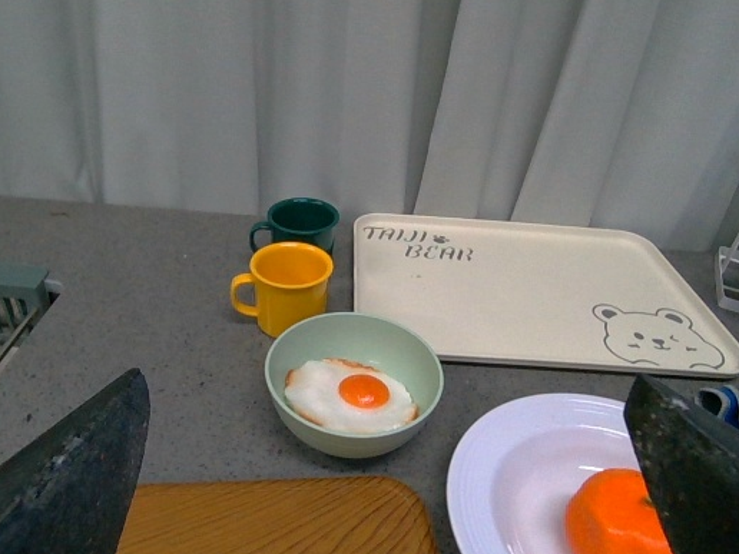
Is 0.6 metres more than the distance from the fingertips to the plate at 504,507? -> Yes.
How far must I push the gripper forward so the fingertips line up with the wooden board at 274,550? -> 0.146 metres.
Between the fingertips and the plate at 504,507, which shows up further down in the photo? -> The plate at 504,507.
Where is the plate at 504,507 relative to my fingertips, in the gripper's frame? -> Right 0.108 metres, then down 0.254 metres, then forward 0.178 metres.
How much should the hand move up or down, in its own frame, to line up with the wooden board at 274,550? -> Down 0.253 metres.
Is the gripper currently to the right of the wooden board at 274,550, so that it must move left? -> Yes.
